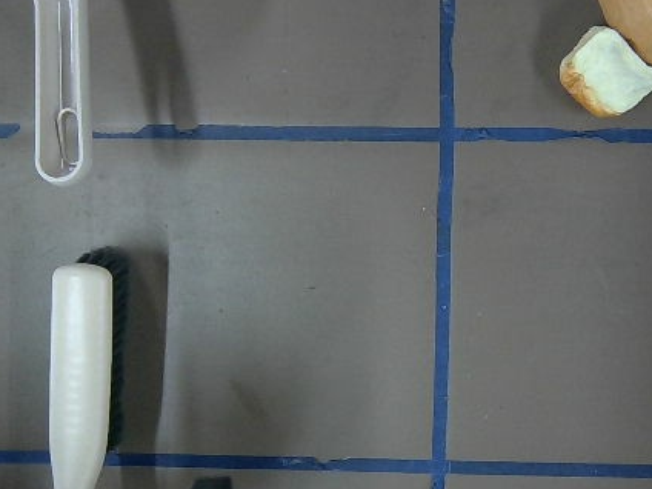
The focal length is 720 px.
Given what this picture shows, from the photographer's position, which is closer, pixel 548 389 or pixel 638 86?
pixel 638 86

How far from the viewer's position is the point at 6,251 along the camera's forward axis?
0.537 metres

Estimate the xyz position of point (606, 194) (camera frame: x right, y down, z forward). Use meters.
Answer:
(0.194, -0.035, 0.480)

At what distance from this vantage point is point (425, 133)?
0.492 meters

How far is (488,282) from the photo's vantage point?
49.6cm

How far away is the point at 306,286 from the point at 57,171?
0.178 m

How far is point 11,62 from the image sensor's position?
1.717 ft

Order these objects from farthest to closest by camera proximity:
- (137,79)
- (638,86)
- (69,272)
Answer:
(137,79), (69,272), (638,86)

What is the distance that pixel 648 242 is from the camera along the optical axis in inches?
18.88

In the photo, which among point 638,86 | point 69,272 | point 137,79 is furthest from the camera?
point 137,79

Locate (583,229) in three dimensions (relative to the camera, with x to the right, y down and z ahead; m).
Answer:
(0.179, -0.010, 0.484)

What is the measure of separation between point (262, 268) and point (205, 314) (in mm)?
53

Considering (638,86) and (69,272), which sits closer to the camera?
(638,86)

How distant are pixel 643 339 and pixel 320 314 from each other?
229mm

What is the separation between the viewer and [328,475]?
524 mm

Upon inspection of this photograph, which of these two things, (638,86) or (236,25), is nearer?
(638,86)

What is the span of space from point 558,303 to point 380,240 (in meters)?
0.133

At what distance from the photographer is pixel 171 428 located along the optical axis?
0.535 metres

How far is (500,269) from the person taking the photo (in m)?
0.494

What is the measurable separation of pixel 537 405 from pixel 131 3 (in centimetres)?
40.1

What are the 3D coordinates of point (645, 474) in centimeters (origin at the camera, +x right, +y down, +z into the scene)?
(22.8, 16.5, 49.6)

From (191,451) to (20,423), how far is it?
5.03 inches

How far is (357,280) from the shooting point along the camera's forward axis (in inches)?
19.98
